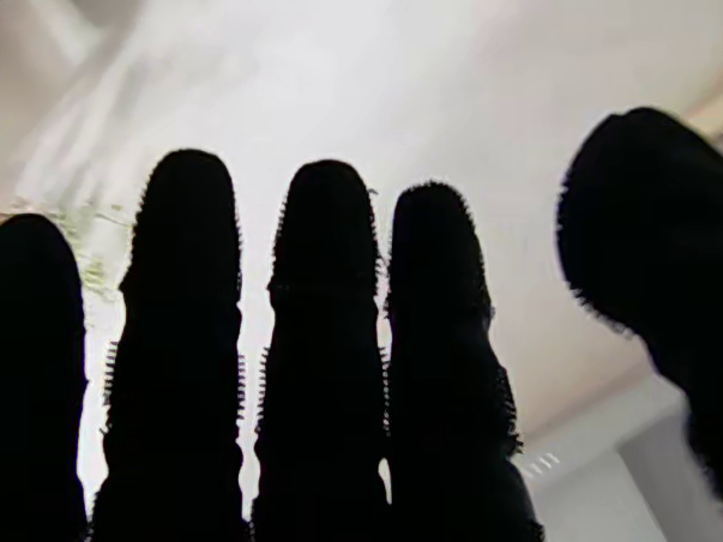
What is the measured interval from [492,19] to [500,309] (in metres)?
0.288

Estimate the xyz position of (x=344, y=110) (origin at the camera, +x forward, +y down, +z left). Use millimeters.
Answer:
(621, -152, 17)

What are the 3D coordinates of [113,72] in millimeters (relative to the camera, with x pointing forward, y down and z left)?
(555, -173, 217)

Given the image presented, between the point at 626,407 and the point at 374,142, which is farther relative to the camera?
the point at 626,407

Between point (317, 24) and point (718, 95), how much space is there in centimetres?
40.7

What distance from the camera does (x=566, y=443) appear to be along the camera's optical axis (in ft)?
2.446

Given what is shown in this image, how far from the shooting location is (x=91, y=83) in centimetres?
55.2

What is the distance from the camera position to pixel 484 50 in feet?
2.092

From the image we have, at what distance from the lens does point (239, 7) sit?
575 mm

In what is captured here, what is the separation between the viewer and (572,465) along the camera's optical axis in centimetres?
75.3

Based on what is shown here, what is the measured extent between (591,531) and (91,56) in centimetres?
73.4

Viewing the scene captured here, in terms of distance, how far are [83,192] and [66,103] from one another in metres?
0.078

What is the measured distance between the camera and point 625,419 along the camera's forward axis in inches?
29.94

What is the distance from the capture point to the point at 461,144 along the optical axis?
0.650 m

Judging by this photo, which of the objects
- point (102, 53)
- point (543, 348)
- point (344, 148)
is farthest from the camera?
point (543, 348)

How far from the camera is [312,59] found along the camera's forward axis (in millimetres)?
603

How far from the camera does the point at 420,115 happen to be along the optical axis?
63.7 centimetres

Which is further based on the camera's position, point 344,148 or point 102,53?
point 344,148

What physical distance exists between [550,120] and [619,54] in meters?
0.092

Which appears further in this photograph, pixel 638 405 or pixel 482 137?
pixel 638 405

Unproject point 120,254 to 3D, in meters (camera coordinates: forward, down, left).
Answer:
(0.593, -0.015, 0.224)

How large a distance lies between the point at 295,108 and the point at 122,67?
157 millimetres

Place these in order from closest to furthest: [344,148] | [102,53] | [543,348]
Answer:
[102,53], [344,148], [543,348]
